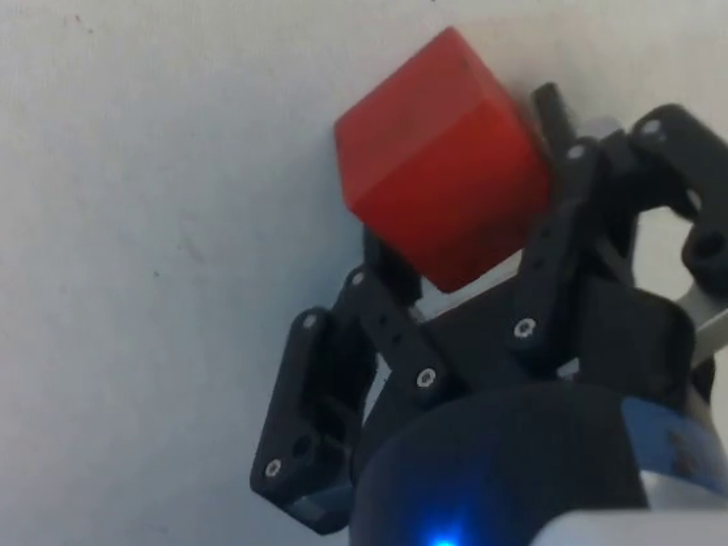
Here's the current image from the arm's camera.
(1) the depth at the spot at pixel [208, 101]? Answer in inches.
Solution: Approx. 9.8 in
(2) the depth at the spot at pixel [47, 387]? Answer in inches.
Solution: Approx. 12.5 in
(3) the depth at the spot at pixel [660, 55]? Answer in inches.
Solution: Approx. 10.0 in
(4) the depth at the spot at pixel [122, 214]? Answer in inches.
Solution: Approx. 10.7 in
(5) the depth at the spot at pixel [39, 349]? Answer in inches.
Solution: Approx. 12.1 in
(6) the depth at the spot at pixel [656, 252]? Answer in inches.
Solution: Approx. 12.0 in
